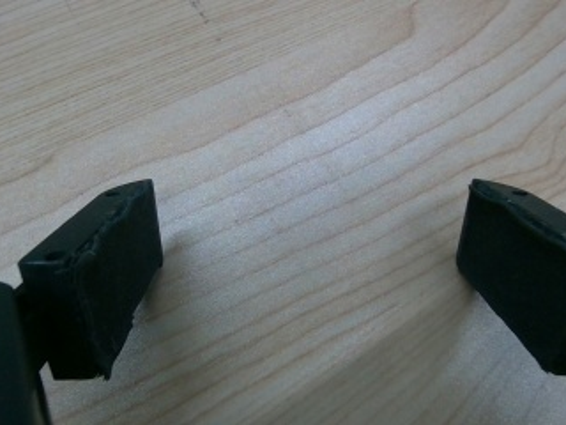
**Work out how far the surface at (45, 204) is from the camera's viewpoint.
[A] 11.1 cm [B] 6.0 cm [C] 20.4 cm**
[A] 11.1 cm

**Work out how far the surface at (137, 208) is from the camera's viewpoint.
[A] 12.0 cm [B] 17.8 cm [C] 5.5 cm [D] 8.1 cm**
[D] 8.1 cm

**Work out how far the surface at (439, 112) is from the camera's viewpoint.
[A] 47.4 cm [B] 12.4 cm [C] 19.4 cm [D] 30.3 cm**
[B] 12.4 cm

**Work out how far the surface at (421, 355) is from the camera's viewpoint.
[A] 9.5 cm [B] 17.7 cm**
[A] 9.5 cm

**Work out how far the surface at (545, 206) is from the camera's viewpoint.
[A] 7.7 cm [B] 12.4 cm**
[A] 7.7 cm

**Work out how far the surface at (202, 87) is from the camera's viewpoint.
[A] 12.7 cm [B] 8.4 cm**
[A] 12.7 cm

